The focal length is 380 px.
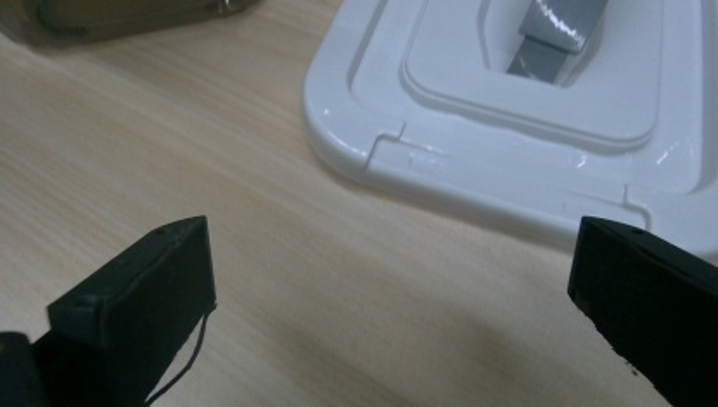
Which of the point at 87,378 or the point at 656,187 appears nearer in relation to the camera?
the point at 87,378

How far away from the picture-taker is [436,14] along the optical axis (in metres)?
0.169

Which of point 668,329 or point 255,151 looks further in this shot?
point 255,151

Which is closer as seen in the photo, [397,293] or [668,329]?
[668,329]

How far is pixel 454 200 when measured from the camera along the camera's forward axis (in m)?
0.132

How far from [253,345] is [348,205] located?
0.186ft

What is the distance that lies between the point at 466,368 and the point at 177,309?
0.279 feet

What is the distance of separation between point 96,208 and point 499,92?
0.160 m

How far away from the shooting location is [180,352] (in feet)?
0.384

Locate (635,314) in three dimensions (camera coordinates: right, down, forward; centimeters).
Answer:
(5.2, 2.1, 7.1)

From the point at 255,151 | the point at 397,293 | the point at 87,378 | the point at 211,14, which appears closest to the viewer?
the point at 87,378

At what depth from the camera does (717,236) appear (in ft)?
0.388

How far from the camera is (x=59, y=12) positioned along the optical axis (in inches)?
7.16

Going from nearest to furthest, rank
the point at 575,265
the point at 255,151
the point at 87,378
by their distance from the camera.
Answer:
the point at 87,378, the point at 575,265, the point at 255,151

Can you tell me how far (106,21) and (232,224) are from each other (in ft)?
0.437

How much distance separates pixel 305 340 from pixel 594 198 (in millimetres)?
107

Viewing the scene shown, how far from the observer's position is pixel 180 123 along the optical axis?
157 mm

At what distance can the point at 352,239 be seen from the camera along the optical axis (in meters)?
0.133

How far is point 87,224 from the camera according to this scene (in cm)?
13.8

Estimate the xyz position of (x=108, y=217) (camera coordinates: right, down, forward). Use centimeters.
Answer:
(-9.3, 0.5, 13.9)

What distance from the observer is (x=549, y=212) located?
0.125 m

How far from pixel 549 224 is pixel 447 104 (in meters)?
0.057

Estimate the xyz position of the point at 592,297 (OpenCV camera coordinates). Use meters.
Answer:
(0.051, 0.020, 0.081)
